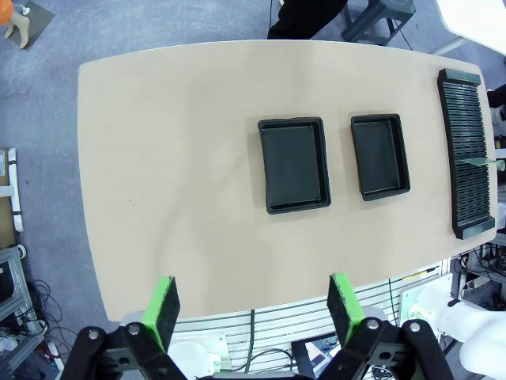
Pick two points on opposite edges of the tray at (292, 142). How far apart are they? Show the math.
Physical span ~ 18.8 cm
Opposite edges: (290, 119), (299, 210)
Apparent span = sqrt((299 - 290)**2 + (210 - 119)**2) = 91 px
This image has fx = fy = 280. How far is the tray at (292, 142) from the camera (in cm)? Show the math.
Distance from the camera = focal length * physical span / apparent span = 280 * 18.8 / 91 = 57.8 cm
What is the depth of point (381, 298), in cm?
80.2
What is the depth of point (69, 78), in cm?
128.3
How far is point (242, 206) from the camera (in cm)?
59.2
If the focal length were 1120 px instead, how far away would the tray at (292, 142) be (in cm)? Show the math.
Distance from the camera = focal length * physical span / apparent span = 1120 * 18.8 / 91 = 231.4 cm
